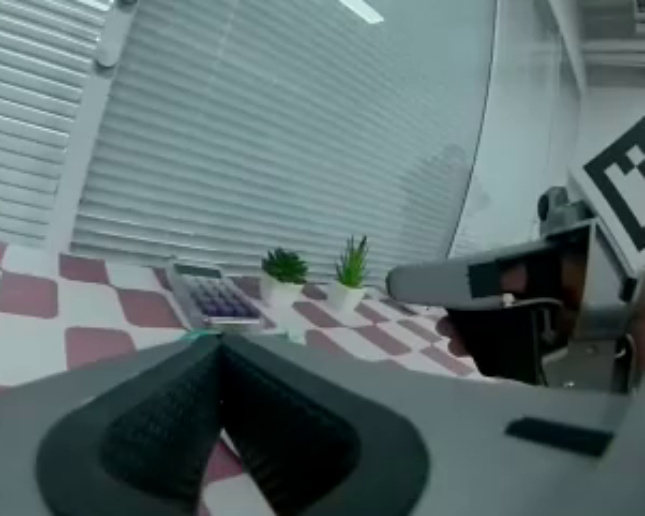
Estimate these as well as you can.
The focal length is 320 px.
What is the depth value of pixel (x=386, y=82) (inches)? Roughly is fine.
27
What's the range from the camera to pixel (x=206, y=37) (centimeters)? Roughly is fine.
40
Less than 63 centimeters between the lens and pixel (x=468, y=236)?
No.
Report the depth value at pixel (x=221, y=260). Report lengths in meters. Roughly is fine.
0.57
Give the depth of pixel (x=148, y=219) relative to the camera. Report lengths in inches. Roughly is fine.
18
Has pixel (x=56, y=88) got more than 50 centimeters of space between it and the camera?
No.
